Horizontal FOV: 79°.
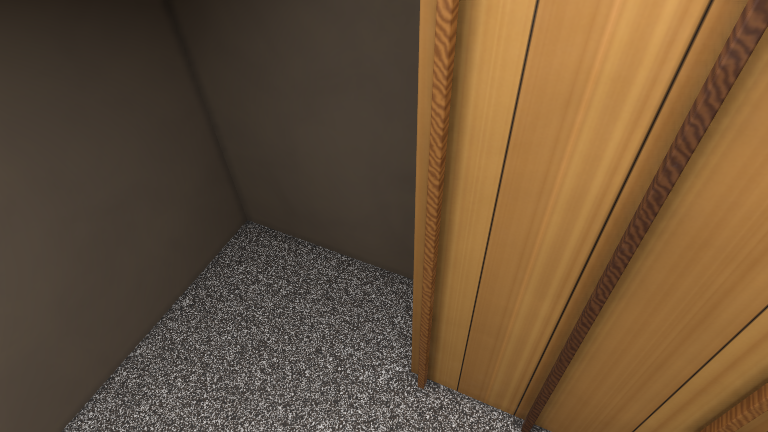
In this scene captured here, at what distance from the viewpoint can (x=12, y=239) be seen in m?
1.50

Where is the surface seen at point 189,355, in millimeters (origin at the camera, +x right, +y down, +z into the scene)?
(-881, 632, 2109)

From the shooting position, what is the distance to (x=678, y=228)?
0.95 metres

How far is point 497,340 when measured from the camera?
60.81 inches

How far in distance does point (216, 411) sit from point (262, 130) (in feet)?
3.95

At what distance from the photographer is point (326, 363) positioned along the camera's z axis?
6.766 ft

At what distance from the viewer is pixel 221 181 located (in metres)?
2.36

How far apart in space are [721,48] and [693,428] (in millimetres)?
1218

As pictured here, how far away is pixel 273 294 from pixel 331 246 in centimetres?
38.6

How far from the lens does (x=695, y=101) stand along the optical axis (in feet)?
2.46

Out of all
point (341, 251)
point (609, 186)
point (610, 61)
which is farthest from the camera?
point (341, 251)

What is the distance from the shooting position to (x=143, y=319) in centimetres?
213.9

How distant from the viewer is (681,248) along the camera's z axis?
983 millimetres

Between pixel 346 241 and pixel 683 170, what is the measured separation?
1696mm

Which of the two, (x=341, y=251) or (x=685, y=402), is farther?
(x=341, y=251)

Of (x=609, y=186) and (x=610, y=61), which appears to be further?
(x=609, y=186)

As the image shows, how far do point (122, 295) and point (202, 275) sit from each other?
1.515 feet

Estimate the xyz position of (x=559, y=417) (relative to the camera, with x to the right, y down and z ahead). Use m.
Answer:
(0.650, 0.747, 1.727)

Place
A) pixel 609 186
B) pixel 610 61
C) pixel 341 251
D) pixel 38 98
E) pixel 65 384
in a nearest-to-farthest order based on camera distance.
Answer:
pixel 610 61 → pixel 609 186 → pixel 38 98 → pixel 65 384 → pixel 341 251

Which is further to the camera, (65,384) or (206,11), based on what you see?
(65,384)

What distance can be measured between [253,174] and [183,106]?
18.43 inches

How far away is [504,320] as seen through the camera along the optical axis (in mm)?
1447

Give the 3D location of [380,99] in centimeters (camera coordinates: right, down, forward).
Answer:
(-1.2, -41.0, 164.0)
